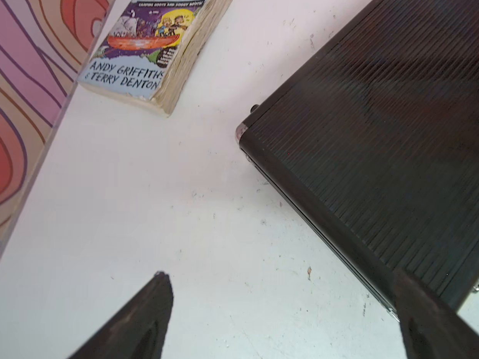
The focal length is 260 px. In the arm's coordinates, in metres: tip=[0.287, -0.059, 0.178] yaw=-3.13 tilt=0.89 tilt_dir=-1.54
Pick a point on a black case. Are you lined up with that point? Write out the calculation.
Black case: pixel (446, 116)
Where the gripper would land if it went straight down: (282, 274)
Offset right in the image ≈ 0.140 m
Offset up in the image ≈ 0.115 m
Image right, in the arm's axes = (cos(yaw), sin(yaw)) = (cos(-3.13), sin(-3.13)) = (-1.000, -0.012)
Image up, in the arm's axes = (-sin(yaw), cos(yaw)) = (0.012, -1.000)
Move = offset right * image right + offset up * image up = 0.140 * (-1.000, -0.012) + 0.115 * (0.012, -1.000) = (-0.139, -0.117) m
Target = tip + move = (0.287, -0.059) + (-0.139, -0.117) = (0.148, -0.176) m
Distance to move = sqrt((-0.139)^2 + (-0.117)^2) = 0.182 m
Lined up (within 0.02 m)? 0.182 >= 0.02, so no
